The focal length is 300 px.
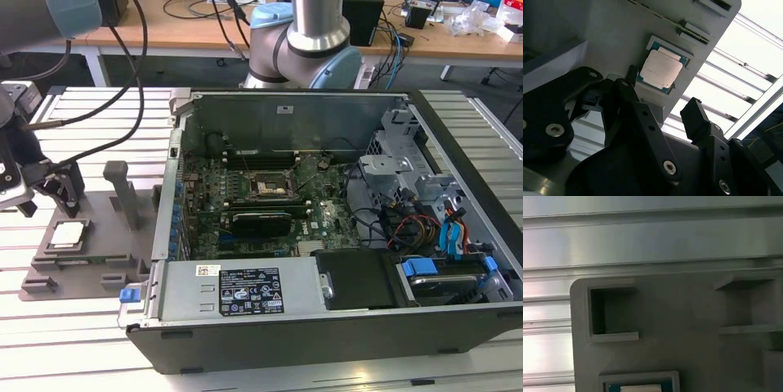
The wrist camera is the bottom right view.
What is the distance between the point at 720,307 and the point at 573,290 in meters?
0.111

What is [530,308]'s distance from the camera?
0.733 feet

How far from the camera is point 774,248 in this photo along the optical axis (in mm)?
245

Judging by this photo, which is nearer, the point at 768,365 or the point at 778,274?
the point at 778,274

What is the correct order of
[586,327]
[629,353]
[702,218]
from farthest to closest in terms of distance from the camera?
1. [702,218]
2. [629,353]
3. [586,327]

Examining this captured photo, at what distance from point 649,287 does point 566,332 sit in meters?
0.071

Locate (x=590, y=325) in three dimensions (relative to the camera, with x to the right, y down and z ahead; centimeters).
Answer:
(-3.9, 1.9, 18.3)

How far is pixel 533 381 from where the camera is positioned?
21.7cm

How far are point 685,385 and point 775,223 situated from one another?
144 mm

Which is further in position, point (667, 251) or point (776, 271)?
point (667, 251)

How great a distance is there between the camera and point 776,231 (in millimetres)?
247

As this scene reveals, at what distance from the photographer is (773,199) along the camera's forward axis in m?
0.250

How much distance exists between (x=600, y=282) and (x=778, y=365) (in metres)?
0.134

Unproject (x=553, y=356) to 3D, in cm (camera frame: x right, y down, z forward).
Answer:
(-7.6, 4.7, 22.0)

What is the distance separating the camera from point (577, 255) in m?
0.231

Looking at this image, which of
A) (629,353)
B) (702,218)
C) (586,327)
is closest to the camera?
(586,327)

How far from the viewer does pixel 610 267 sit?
23.3 centimetres

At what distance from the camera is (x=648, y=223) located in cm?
23.9

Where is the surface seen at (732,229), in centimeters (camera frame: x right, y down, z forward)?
(6.1, -4.9, 24.4)

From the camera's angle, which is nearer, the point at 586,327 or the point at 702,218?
the point at 586,327

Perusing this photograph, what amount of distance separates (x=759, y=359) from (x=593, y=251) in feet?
0.493

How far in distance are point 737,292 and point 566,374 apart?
14.3 cm

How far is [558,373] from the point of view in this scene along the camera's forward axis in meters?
0.219
